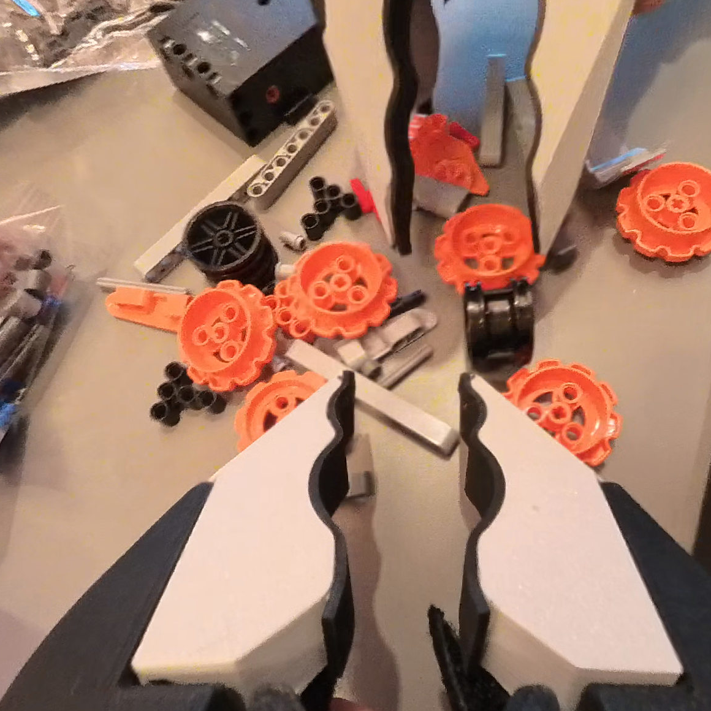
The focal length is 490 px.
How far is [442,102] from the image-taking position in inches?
9.20

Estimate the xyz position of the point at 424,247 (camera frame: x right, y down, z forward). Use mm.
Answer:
(30, -41, 205)

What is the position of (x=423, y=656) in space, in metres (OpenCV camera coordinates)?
(0.022, 0.095, 0.141)

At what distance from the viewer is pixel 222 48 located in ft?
0.766

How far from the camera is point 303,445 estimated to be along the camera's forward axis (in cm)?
10.4

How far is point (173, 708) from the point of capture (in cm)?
5.5

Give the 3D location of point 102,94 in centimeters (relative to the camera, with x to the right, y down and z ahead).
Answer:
(-11.6, -11.9, 27.4)

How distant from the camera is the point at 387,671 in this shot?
0.141 m

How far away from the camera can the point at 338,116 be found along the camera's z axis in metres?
0.242

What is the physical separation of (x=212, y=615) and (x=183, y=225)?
18.4 cm

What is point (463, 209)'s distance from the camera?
20.8 centimetres

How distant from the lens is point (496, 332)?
0.159m

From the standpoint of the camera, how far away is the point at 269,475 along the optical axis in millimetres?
95
